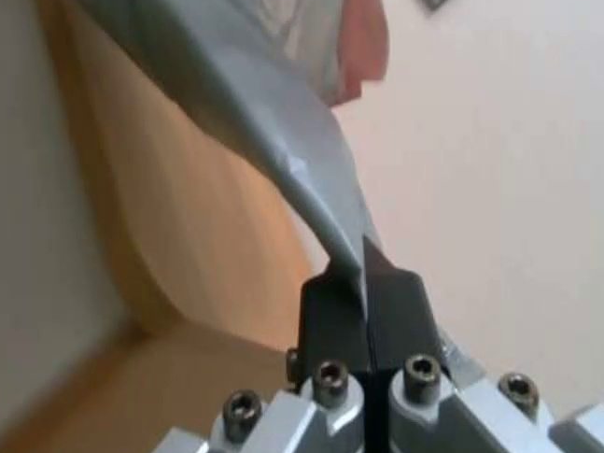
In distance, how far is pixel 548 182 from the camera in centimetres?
45.9

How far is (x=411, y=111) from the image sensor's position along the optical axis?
526 mm

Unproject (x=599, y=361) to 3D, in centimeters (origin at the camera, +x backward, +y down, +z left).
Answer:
(-41.2, 9.6, -28.1)

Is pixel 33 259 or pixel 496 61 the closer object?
pixel 33 259

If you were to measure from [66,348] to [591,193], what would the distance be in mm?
468

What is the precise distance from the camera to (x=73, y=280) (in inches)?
7.43

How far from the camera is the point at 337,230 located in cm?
11.5

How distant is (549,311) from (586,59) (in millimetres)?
209

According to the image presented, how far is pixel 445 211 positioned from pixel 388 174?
7.3cm

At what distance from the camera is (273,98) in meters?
0.124

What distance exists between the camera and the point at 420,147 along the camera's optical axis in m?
0.514

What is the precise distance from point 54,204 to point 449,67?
0.445 m

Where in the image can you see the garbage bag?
[246, 77]

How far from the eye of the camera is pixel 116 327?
0.575 ft

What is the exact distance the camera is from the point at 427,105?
0.521 metres

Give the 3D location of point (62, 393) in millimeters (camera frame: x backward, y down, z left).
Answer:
(-184, 50, 95)

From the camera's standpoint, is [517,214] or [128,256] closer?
[128,256]
